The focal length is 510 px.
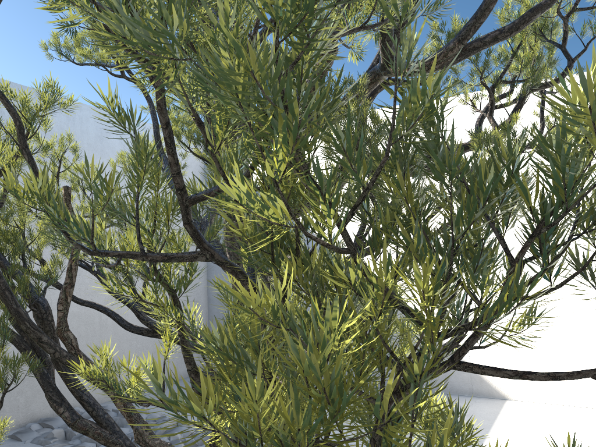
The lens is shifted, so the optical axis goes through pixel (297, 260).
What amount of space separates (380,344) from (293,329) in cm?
5

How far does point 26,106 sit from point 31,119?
0.04 meters

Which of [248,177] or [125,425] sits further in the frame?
[125,425]

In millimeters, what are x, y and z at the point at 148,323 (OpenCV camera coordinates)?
(-578, 242, 1992)

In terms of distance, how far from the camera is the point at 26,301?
134 centimetres

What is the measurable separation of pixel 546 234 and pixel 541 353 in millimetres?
4599

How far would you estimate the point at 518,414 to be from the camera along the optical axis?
162 inches

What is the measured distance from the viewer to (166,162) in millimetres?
2108

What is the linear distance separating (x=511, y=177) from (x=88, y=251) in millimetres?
342

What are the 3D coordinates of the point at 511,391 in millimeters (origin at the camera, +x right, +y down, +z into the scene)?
(1871, 1145, 4515)

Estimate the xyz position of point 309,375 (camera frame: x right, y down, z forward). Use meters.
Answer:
(0.01, 0.05, 0.24)

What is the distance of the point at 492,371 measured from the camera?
1.06ft

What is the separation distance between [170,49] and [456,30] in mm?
1666

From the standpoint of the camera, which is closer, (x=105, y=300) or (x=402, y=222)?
(x=402, y=222)

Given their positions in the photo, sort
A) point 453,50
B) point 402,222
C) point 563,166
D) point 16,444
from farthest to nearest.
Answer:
point 16,444 > point 453,50 > point 402,222 > point 563,166

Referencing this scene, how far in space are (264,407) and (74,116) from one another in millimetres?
4954

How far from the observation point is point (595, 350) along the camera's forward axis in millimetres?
4199

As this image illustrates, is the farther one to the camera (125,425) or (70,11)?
(125,425)

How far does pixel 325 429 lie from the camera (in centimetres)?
23

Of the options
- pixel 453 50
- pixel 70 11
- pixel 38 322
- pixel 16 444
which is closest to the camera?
pixel 70 11

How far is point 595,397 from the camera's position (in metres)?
4.20

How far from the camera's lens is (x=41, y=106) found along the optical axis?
1063mm

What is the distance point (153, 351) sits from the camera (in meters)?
5.36
